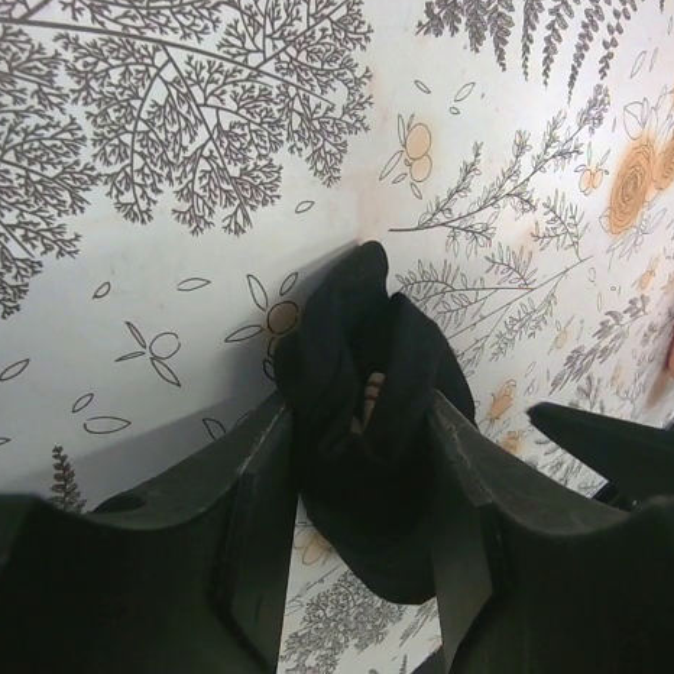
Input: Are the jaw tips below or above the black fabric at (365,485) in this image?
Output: above
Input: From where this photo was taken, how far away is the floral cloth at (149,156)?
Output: approx. 108 millimetres
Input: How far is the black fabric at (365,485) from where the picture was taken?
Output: approx. 134 millimetres
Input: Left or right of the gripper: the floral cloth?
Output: left
